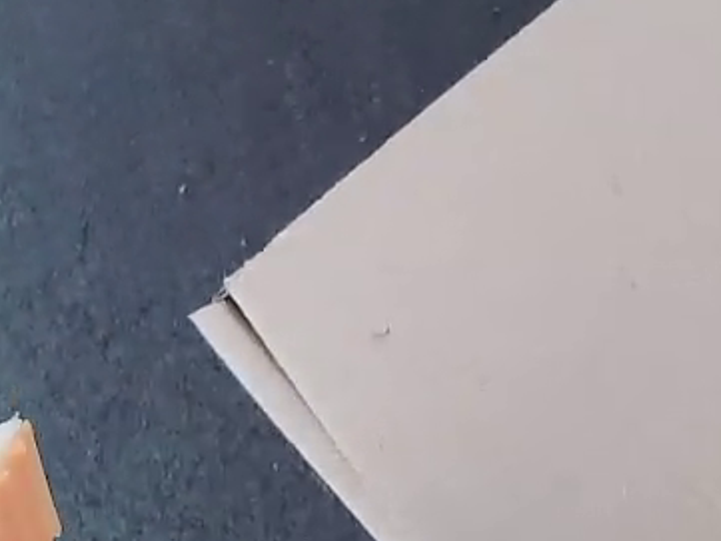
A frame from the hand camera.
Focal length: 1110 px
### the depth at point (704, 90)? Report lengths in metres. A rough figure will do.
0.15 m

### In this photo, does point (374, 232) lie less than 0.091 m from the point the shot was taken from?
Nope

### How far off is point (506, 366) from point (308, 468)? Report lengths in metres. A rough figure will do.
0.10 m

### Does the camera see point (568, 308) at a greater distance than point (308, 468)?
Nope

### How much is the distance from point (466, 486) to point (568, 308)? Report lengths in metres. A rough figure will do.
0.03 m

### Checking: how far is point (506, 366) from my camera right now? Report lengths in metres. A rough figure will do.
0.15 m

